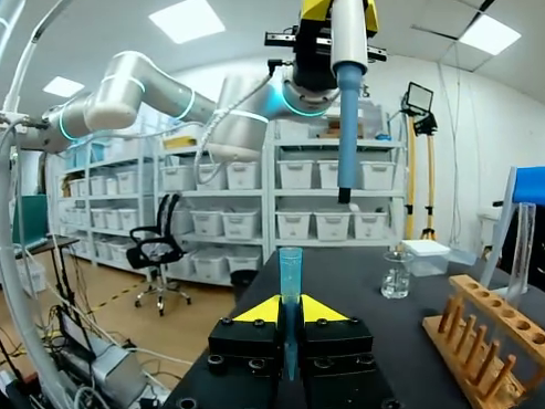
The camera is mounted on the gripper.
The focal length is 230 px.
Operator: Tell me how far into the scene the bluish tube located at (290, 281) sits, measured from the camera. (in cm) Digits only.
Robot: 11.0
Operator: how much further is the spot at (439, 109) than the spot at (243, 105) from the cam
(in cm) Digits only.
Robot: 166.5
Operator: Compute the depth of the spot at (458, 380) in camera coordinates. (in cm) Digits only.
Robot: 13.9
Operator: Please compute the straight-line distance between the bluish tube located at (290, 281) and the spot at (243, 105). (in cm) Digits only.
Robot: 33.0
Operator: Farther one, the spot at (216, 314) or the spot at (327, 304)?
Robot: spot at (216, 314)
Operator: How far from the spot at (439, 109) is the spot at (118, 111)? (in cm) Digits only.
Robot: 291.8
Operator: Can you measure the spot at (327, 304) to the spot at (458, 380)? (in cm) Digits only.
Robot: 28.2
